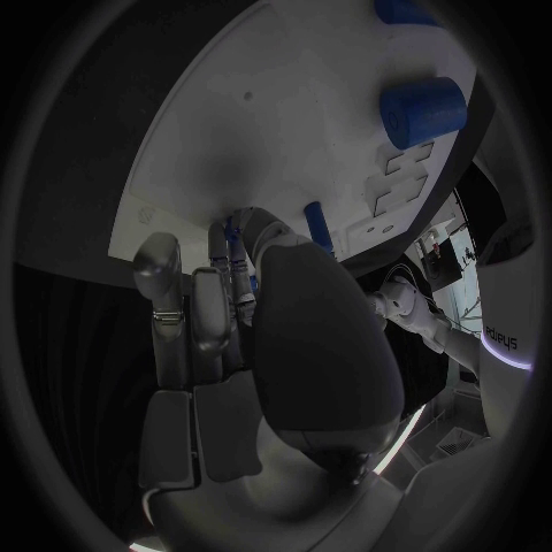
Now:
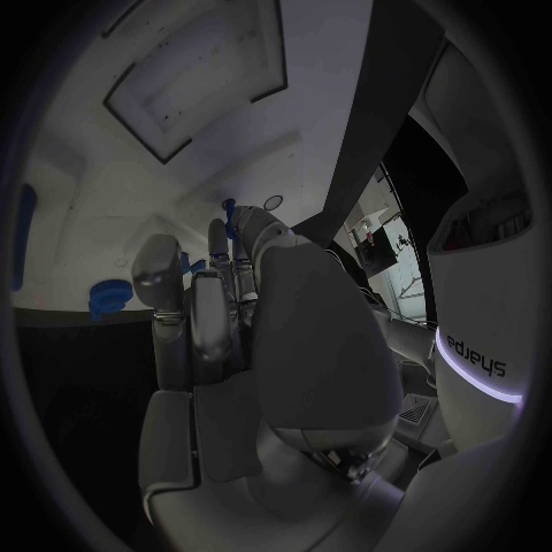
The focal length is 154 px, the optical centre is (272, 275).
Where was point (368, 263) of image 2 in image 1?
[433, 276]
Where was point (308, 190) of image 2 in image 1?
[403, 221]
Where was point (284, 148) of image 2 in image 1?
[403, 207]
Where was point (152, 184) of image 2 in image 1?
[348, 217]
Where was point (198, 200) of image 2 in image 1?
[361, 227]
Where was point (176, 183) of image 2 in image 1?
[356, 218]
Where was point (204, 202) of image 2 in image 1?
[362, 228]
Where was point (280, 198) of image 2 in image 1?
[391, 227]
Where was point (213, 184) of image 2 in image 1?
[370, 221]
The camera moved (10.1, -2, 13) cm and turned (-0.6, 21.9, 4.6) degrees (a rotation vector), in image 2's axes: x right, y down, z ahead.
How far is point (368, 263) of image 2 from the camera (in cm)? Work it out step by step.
In image 1: (433, 276)
Lens distortion: too large to triangulate
Estimated depth ≈ 164.5 cm
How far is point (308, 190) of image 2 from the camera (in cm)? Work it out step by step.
In image 1: (403, 221)
Lens distortion: too large to triangulate
Estimated depth ≈ 17.9 cm
